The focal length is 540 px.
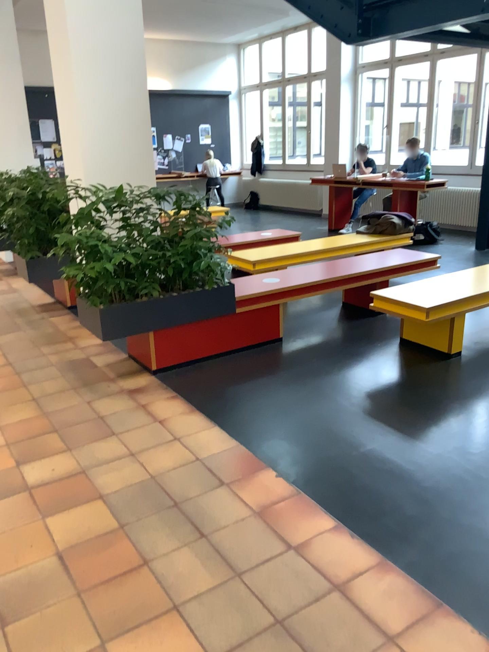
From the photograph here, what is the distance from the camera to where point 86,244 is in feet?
11.3

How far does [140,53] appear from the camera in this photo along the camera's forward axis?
4.09 m

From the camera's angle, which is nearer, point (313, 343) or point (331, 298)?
point (313, 343)

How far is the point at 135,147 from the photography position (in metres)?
4.27

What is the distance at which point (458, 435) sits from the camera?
9.27 ft

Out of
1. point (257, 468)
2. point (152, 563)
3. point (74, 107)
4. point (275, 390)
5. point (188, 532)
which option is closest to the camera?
point (152, 563)

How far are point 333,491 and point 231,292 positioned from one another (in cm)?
196

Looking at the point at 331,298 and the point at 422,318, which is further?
the point at 331,298

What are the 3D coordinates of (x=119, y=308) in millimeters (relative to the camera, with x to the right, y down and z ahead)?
(-798, -69, 3494)

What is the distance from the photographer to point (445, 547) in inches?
80.7

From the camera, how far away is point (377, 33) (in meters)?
3.46

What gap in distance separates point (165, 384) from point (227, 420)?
642 mm

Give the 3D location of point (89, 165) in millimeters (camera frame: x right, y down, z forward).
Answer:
(-1171, -1163, 4109)

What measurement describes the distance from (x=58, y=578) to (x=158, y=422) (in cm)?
115

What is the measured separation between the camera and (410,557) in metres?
2.01

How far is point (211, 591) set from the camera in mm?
1867

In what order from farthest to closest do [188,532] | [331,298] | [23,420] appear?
[331,298]
[23,420]
[188,532]

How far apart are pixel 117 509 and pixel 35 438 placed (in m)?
0.85

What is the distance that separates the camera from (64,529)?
7.19 feet

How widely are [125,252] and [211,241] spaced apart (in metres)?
0.60

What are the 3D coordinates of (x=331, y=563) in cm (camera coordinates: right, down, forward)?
(32, 90, 199)

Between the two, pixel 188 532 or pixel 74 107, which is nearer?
pixel 188 532

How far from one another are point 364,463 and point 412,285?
187cm
